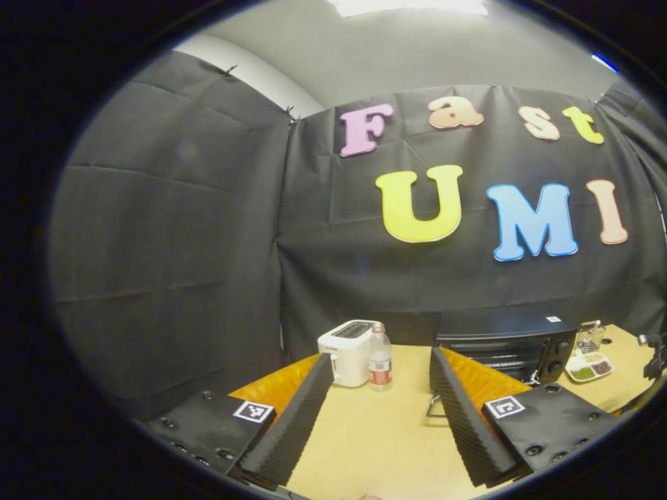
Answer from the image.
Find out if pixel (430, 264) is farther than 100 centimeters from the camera No
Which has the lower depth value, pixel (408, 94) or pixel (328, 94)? Pixel (408, 94)
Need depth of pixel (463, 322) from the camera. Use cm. 46.6 centimeters
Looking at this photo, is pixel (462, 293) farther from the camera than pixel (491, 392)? Yes
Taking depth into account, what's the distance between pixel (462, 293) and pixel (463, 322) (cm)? 24.1 centimeters
